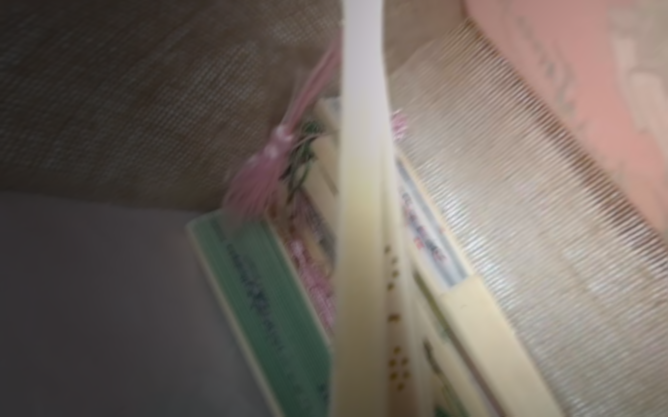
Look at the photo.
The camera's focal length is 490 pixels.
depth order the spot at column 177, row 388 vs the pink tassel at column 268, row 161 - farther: pink tassel at column 268, row 161
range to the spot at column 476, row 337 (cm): 24
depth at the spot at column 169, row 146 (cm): 23
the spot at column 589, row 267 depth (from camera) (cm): 23
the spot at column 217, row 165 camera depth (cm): 25
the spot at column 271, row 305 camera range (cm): 25
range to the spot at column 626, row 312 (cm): 22
